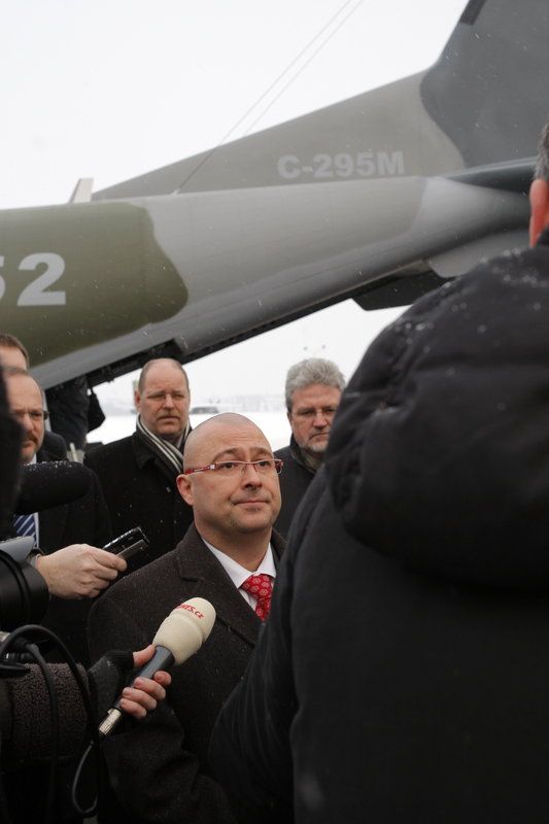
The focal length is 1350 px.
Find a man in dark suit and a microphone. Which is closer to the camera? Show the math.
Man in dark suit: at (148, 462), depth ≈ 297.4 cm
Microphone: at (171, 646), depth ≈ 171.3 cm
Compare the depths: 171.3 < 297.4
Answer: microphone
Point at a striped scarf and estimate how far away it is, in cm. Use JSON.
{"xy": [162, 447], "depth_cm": 296.7}
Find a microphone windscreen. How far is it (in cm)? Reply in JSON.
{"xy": [52, 485], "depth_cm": 178.0}
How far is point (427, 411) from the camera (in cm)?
128.8
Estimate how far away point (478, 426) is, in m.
1.275
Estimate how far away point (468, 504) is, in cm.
127.8
